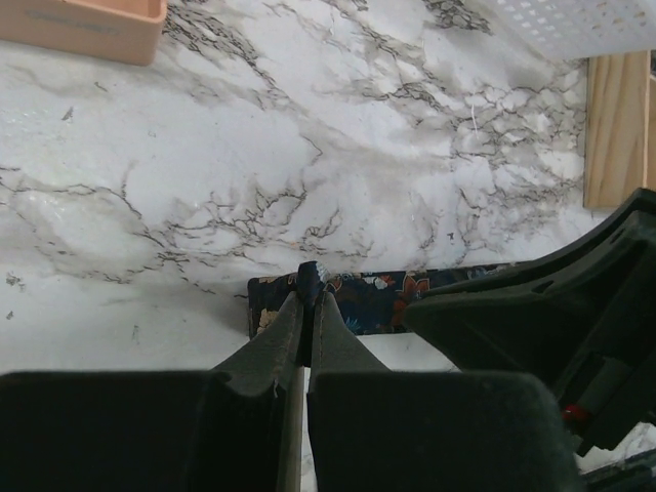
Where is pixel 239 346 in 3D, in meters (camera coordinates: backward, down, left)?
(-0.215, 0.051, 0.049)

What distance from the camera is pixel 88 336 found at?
0.592 ft

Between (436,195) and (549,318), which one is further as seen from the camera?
(436,195)

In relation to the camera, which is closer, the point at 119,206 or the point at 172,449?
the point at 172,449

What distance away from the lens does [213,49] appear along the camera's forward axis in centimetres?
20.9

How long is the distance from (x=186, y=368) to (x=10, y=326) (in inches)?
2.98

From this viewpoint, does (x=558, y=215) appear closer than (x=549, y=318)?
No

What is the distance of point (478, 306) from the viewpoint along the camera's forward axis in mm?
185

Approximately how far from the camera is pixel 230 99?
0.213 meters

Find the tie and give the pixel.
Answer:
[369, 297]

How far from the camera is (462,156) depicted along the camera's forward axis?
0.985 feet

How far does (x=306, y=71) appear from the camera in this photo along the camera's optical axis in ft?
0.774

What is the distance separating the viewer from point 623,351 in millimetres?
142

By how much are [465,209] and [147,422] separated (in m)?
0.297

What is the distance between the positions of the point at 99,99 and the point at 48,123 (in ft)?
0.078

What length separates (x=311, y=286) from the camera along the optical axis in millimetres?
137

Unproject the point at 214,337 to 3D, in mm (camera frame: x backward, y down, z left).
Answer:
(-209, 45, 61)

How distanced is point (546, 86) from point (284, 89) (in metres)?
0.257
